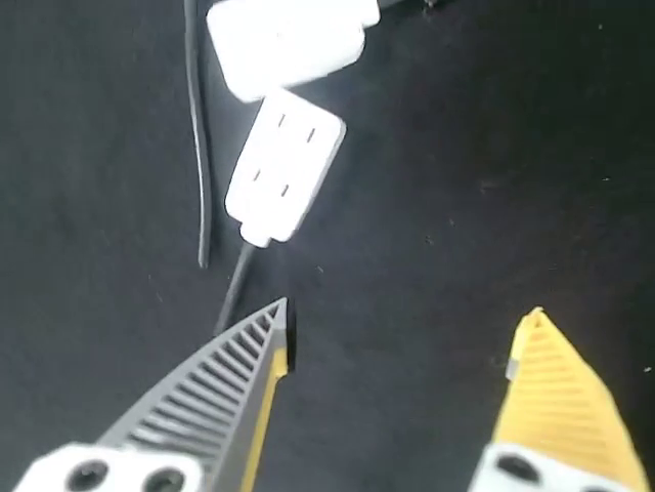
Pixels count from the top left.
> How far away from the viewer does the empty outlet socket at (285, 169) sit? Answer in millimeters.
It's 163 mm away.
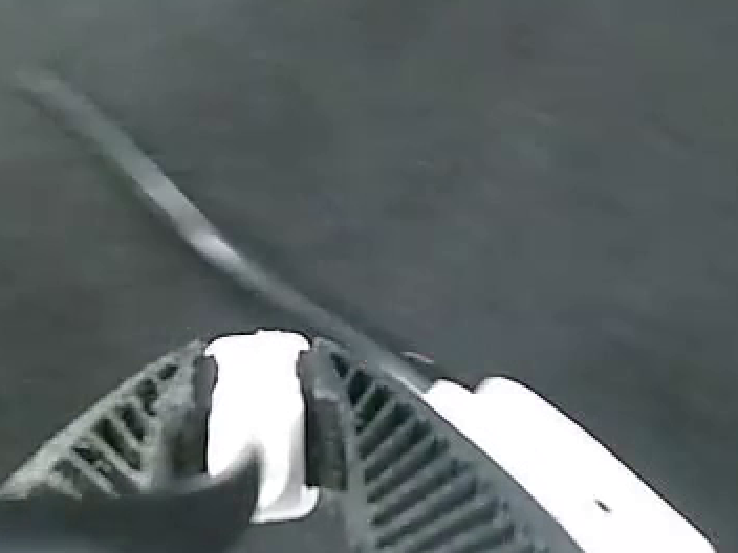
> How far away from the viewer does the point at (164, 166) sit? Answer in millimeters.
It's 225 mm away.
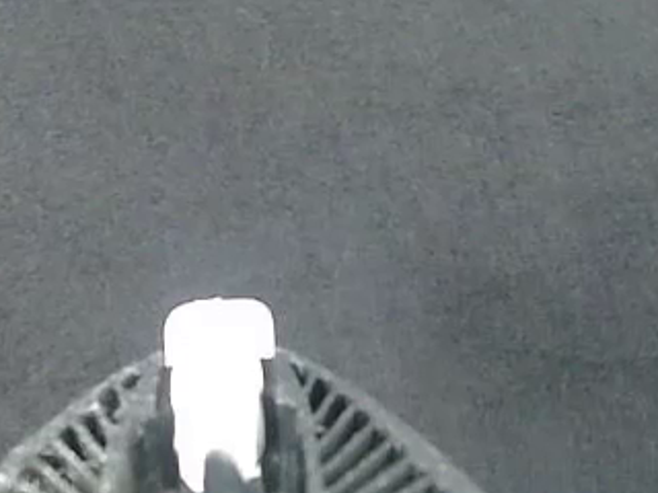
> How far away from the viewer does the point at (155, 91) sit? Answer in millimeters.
It's 260 mm away.
